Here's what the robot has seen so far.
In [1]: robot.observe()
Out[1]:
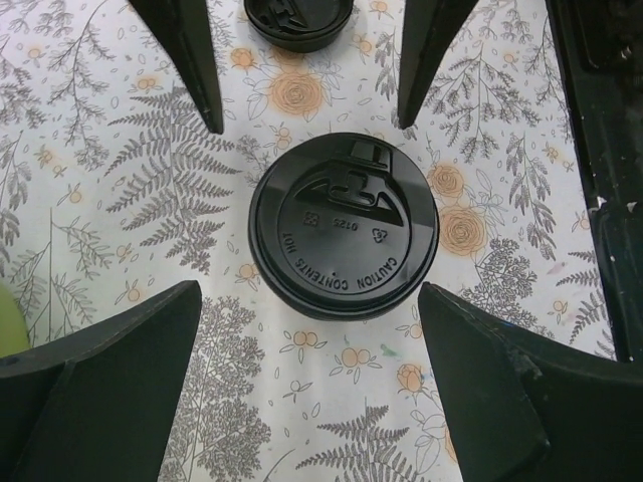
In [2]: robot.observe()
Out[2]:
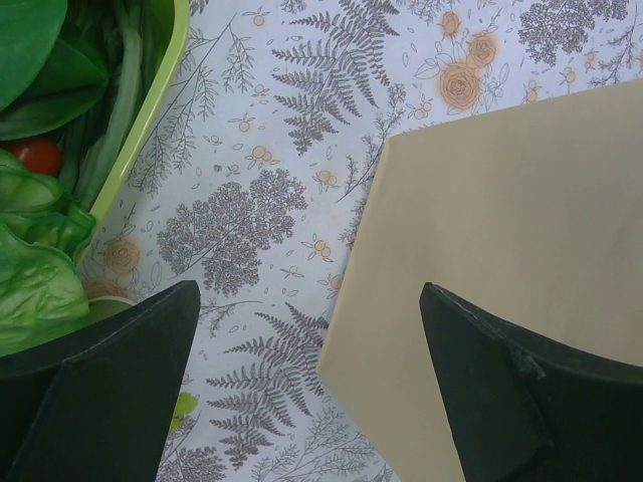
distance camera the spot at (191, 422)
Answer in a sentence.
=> The camera sees the spot at (191, 422) at a depth of 341 millimetres.
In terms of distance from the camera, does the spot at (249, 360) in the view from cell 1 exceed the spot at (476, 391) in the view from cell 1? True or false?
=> true
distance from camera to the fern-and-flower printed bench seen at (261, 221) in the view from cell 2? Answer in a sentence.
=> Seen from the camera, the fern-and-flower printed bench seen at (261, 221) in the view from cell 2 lies at a depth of 339 millimetres.
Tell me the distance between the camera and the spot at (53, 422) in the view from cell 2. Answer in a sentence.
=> The spot at (53, 422) in the view from cell 2 sits 67 millimetres from the camera.
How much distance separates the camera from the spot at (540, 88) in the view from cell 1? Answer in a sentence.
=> The estimated depth of the spot at (540, 88) in the view from cell 1 from the camera is 343 millimetres.
